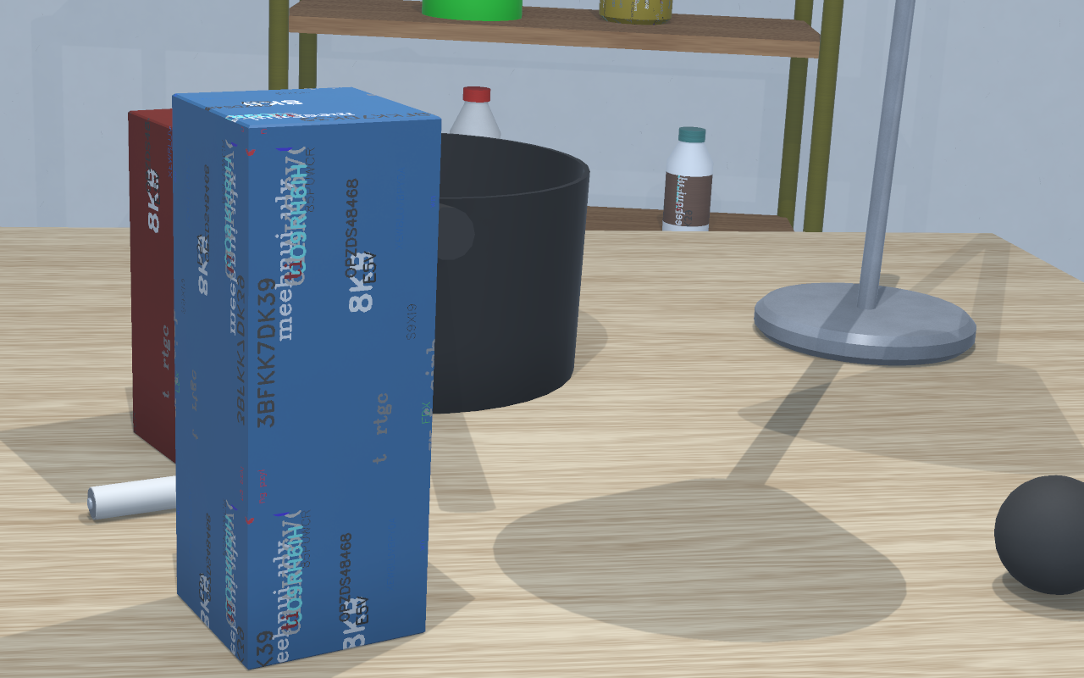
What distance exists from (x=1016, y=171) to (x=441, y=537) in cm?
288.5

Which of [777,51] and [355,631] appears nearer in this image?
[355,631]

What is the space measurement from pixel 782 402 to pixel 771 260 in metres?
0.341

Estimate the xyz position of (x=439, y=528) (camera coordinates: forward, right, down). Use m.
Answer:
(0.783, -0.045, 0.083)

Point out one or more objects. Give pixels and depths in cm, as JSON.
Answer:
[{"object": "battery", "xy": [132, 497], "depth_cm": 77.4}]

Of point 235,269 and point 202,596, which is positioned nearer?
point 235,269

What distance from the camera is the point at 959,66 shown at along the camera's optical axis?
3407 millimetres

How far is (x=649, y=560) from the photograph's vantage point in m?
0.760

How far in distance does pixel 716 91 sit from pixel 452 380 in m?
2.574

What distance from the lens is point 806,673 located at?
26.16 inches

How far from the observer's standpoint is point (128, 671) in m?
0.640

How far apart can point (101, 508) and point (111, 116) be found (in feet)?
9.217

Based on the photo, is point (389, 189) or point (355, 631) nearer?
point (389, 189)

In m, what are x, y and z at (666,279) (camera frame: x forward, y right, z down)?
(1.236, 0.086, -0.041)

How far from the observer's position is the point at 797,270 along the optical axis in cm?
127.9

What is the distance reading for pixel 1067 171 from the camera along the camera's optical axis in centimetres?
346.1

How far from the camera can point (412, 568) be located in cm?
67.0

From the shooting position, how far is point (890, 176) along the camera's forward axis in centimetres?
110.6
